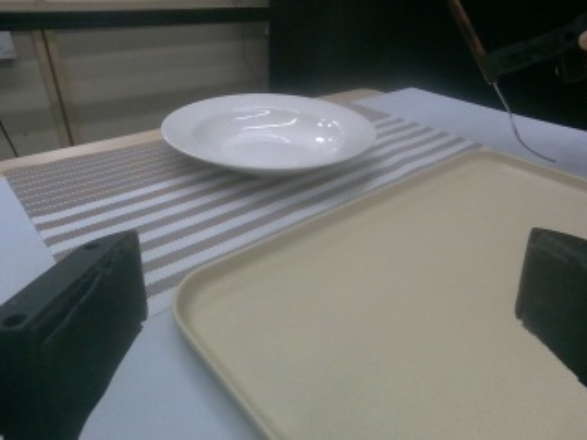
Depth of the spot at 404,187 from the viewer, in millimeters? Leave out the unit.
353
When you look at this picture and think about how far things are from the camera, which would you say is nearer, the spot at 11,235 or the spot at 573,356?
spot at 573,356
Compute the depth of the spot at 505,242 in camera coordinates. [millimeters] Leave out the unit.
297
